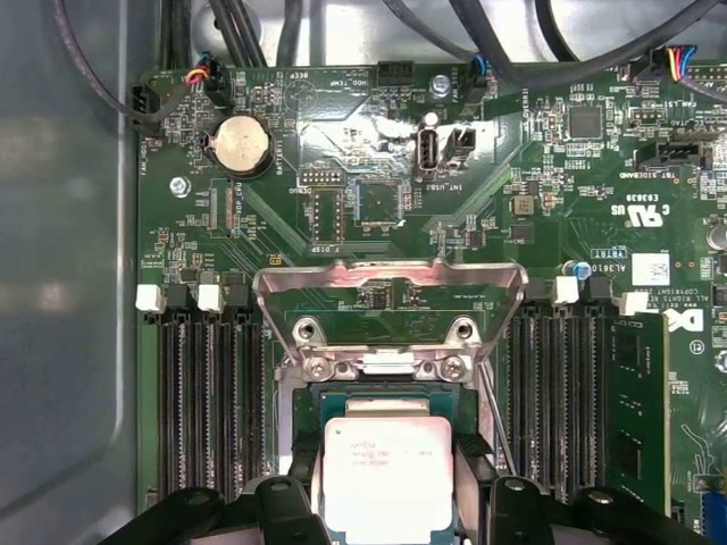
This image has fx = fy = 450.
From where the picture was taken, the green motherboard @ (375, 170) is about 0.163 m away.
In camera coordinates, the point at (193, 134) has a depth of 0.165 m.
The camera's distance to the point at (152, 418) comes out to 0.162 m.
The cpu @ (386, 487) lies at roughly 0.144 m from the camera.
